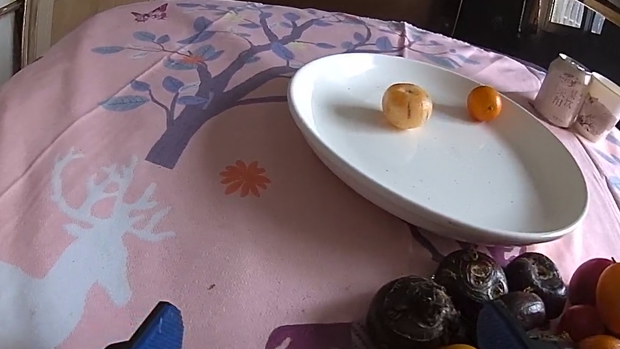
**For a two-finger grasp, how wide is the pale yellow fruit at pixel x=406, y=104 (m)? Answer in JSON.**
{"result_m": 0.042}

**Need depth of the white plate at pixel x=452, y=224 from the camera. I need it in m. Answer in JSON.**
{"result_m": 0.177}

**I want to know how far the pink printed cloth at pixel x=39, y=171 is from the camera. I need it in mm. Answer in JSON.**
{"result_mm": 186}

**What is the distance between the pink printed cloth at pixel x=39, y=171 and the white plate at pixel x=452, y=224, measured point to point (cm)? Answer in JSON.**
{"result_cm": 25.9}

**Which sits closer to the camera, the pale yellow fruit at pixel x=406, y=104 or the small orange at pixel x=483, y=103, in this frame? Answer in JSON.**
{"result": "pale yellow fruit"}

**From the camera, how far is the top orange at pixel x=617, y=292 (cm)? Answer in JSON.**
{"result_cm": 14.6}

